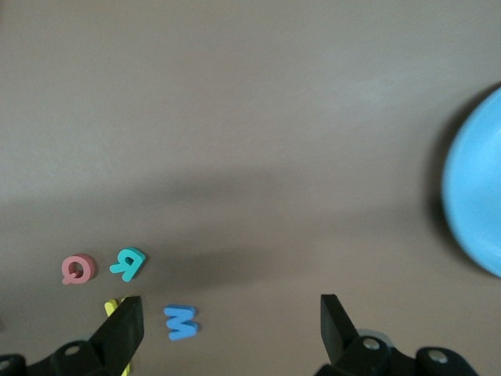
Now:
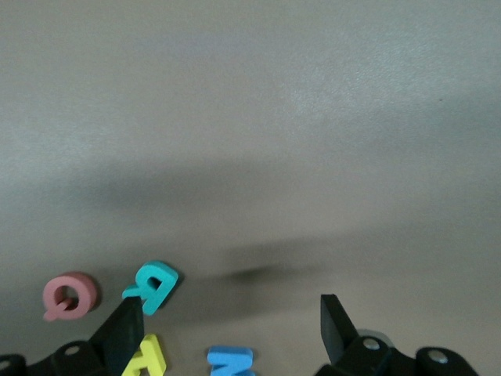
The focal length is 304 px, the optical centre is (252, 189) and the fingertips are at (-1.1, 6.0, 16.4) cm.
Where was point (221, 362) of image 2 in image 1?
[173, 314]
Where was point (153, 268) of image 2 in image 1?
[128, 251]
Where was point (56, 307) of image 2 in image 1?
[70, 275]
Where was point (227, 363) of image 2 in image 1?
[177, 315]
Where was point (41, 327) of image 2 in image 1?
[60, 288]
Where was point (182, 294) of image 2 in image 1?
[149, 268]
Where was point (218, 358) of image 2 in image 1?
[172, 311]
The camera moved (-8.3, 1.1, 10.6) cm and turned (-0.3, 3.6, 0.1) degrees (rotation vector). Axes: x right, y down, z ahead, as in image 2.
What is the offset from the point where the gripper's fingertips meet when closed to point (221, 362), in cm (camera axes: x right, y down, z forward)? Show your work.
Match in image 1: (173, 314)
Lens distortion: small
Corrected for the turn = (173, 314) rotated by (0.3, -3.6, -0.1) degrees = (153, 315)
Shift in x = 153 - 221 = -68 px
Pixels from centre = 153 - 252 = -99 px
Depth = (focal length · move right - pixels from centre · move ahead) / shift = (304 · (-8.3) - (-99) · 10.6) / (-68) = (-2523.2 - (-1049.4)) / (-68) = -1473.8 / (-68) = 21.7 cm
Right of the camera = (x - centre x) · depth / focal length = (221 - 252) · 21.7 / 304 = -2.2 cm
Down from the camera = (y - centre y) · depth / focal length = (362 - 189) · 21.7 / 304 = 12.3 cm
Offset = (right, down, depth) - fingertips = (-2.2, 12.3, 21.7) - (-1.1, 6.0, 16.4) = (-1.1, 6.3, 5.3) cm
If I closed now, would that point be between the fingertips? no
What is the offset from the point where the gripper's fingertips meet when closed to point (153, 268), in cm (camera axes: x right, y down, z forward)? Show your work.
Match in image 1: (128, 251)
Lens distortion: small
Corrected for the turn = (128, 251) rotated by (0.3, -3.6, -0.1) degrees = (105, 251)
Shift in x = 105 - 153 = -48 px
Pixels from centre = 105 - 252 = -147 px
Depth = (focal length · move right - pixels from centre · move ahead) / shift = (304 · (-8.3) - (-147) · 10.6) / (-48) = (-2523.2 - (-1558.2)) / (-48) = -965 / (-48) = 20.1 cm
Right of the camera = (x - centre x) · depth / focal length = (153 - 252) · 20.1 / 304 = -6.5 cm
Down from the camera = (y - centre y) · depth / focal length = (268 - 189) · 20.1 / 304 = 5.2 cm
Offset = (right, down, depth) - fingertips = (-6.5, 5.2, 20.1) - (-1.1, 6.0, 16.4) = (-5.4, -0.8, 3.7) cm
If I closed now, would that point be between the fingertips? no
